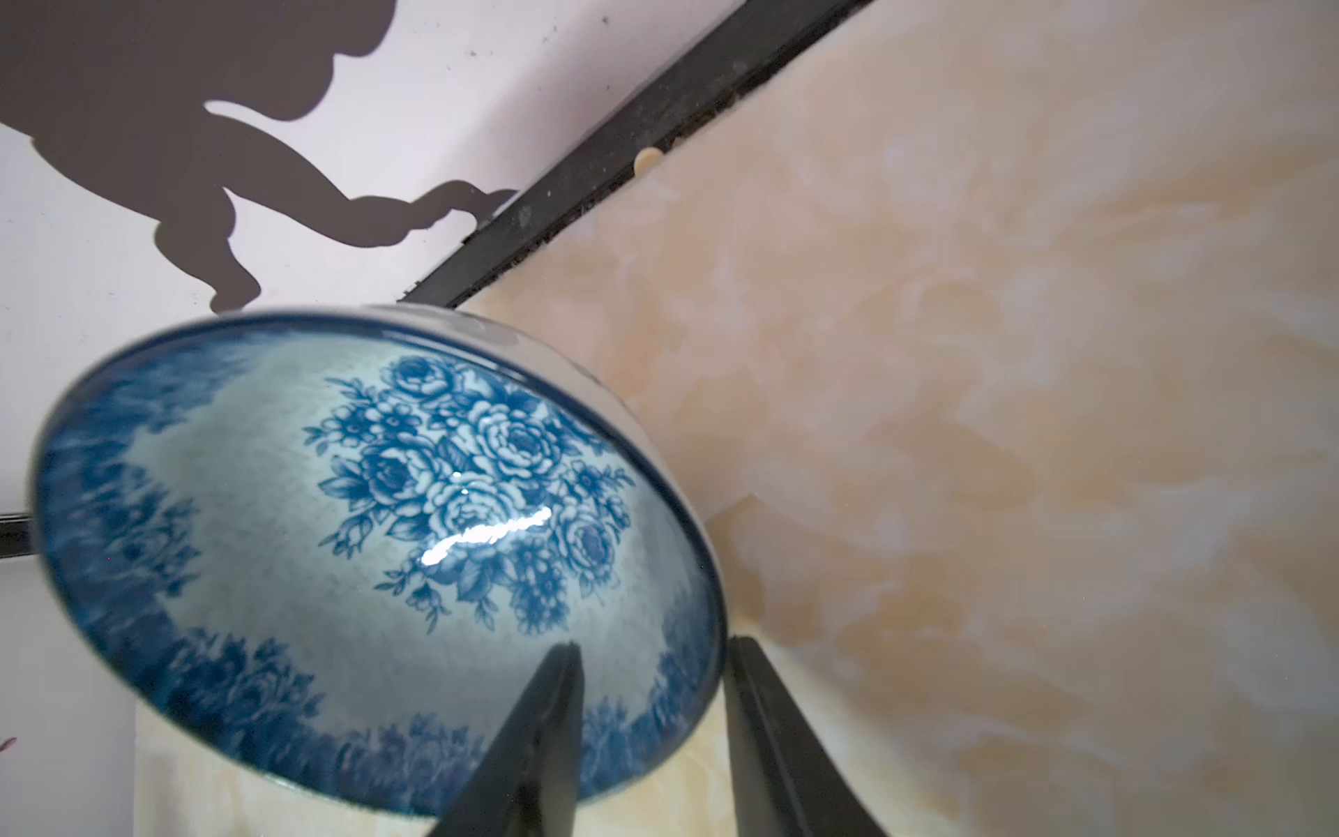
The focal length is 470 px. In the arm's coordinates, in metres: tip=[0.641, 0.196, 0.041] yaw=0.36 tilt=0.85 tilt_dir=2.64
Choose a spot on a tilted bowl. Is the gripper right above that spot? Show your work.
Tilted bowl: pixel (378, 506)
Spot straight below the gripper: (703, 650)
Offset right in the image: about -0.062 m
Offset up in the image: about 0.031 m
Image right, in the arm's axes = (cos(yaw), sin(yaw)) = (cos(0.36), sin(0.36)) = (0.936, 0.352)
Image up, in the arm's axes = (-sin(yaw), cos(yaw)) = (-0.352, 0.936)
Move = offset right * image right + offset up * image up = -0.062 * (0.936, 0.352) + 0.031 * (-0.352, 0.936) = (-0.069, 0.007) m
New position = tip + move = (0.641, 0.196) + (-0.069, 0.007) = (0.572, 0.203) m
Length of the move = sqrt((-0.069)^2 + 0.007^2) = 0.069 m
Lined up (within 0.02 m)? 0.069 >= 0.02, so no
